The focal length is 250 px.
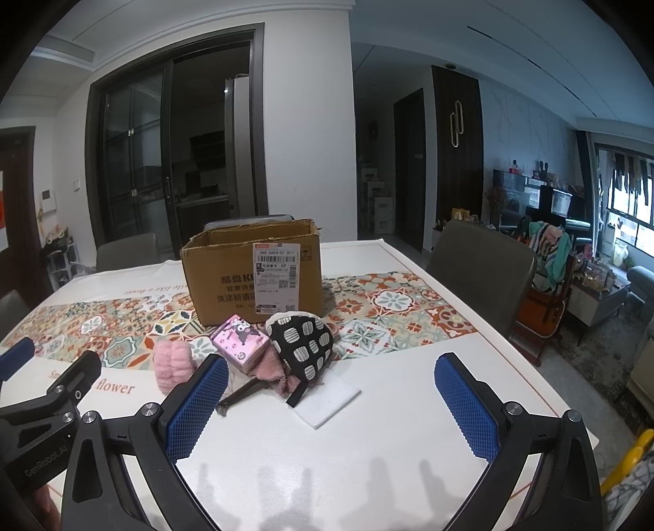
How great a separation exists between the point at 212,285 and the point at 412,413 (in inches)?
13.65

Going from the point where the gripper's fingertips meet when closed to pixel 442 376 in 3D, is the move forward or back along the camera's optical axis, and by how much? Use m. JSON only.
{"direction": "back", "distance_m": 0.033}

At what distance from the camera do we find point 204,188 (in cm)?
328.4

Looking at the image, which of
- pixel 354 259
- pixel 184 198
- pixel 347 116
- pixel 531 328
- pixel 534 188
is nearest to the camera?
pixel 354 259

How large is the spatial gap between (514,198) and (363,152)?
2.495m

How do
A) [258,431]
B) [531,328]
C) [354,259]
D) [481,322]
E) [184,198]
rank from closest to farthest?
[258,431] → [481,322] → [354,259] → [531,328] → [184,198]

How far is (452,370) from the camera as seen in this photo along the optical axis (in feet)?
0.291

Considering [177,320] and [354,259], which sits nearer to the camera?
[177,320]

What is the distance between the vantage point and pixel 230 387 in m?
0.272

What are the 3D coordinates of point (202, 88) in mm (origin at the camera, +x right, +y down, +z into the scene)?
(-1667, -2509, 2238)

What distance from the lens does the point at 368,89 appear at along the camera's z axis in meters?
3.002

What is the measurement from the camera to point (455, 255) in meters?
0.586

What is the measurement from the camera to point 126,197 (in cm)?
139.8

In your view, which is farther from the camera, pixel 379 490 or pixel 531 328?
pixel 531 328

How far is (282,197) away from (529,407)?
1591mm

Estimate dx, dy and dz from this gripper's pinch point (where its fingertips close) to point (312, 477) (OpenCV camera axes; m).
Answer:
(-0.018, 0.147, 0.054)

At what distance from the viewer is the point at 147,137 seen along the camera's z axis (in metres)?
1.253

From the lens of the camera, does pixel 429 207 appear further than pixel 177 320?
Yes

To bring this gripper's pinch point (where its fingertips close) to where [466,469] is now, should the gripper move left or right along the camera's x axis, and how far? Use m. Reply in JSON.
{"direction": "right", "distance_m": 0.134}

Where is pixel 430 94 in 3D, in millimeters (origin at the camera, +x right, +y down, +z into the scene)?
(1084, -2030, 2018)

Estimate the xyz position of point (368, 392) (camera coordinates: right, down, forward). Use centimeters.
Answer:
(4.5, 13.5, 28.3)

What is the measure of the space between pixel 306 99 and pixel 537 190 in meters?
3.219

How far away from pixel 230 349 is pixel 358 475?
0.205 metres

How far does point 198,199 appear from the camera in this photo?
123.81 inches

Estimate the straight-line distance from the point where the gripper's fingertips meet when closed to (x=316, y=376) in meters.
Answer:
0.194

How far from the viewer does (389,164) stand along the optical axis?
344.2 cm

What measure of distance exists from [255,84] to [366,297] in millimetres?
1557
